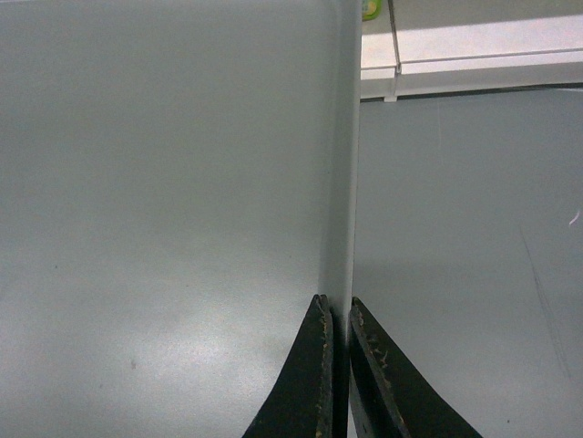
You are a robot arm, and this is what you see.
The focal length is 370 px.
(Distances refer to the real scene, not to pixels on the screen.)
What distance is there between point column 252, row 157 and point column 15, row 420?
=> 10.9cm
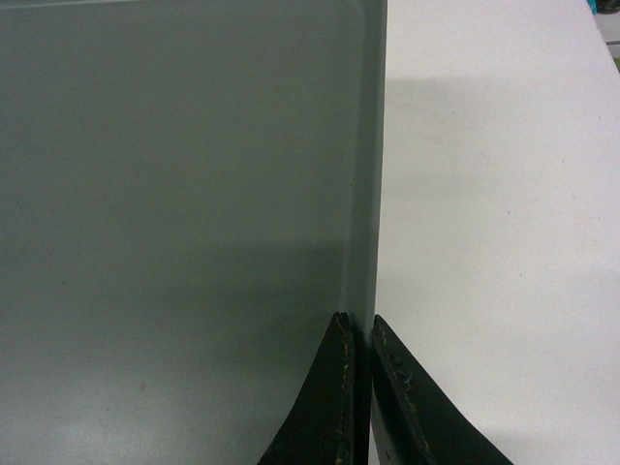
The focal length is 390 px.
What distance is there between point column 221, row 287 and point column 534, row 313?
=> 16.0cm
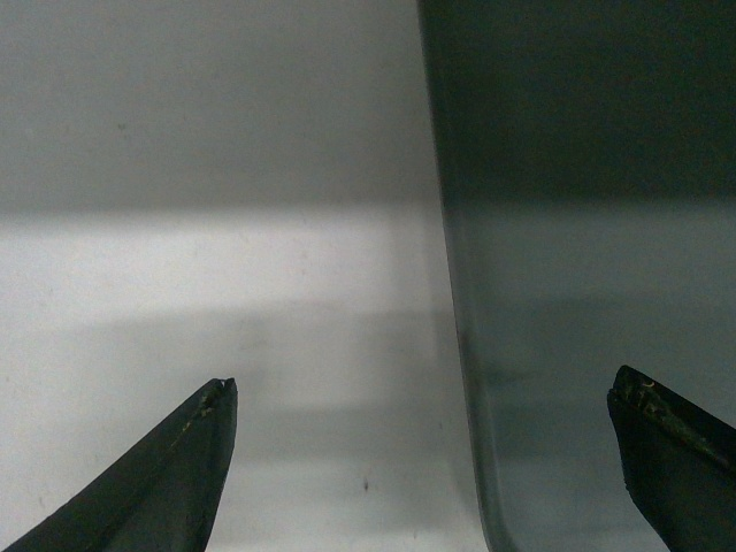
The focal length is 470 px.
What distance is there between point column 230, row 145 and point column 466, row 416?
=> 11.7cm
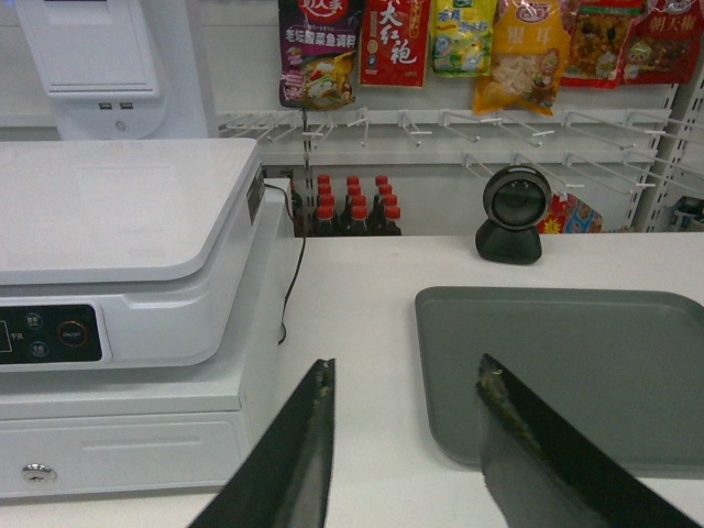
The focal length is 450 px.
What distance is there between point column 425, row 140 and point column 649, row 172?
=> 61.0cm
